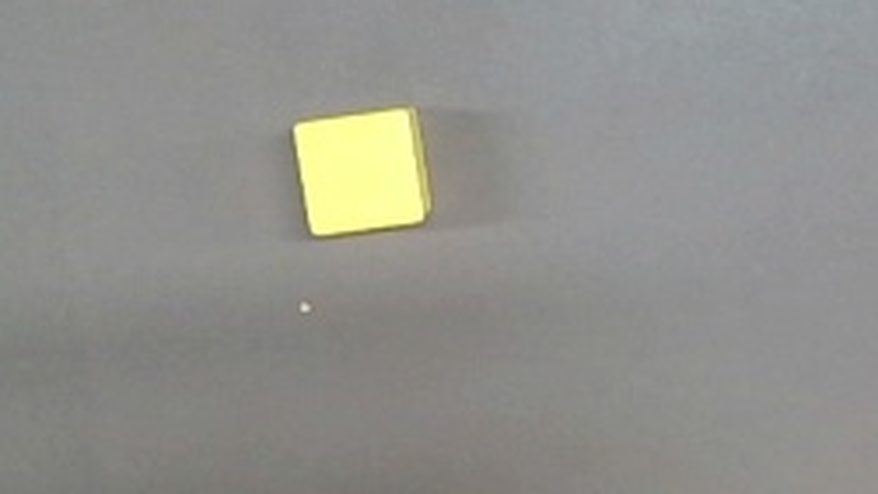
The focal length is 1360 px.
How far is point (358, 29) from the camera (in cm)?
62.2
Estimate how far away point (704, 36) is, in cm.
62.5
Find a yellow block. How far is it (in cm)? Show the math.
Location: (362, 166)
Edges: (303, 180), (424, 164)
Span in pixels = √((424 - 303)² + (180 - 164)²) = 122 px
Real span ≈ 5.3 cm
Distance from the camera = focal length · real span / span in pixels = 1360 · 5.3 / 122 = 59.1 cm
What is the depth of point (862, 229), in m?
0.641
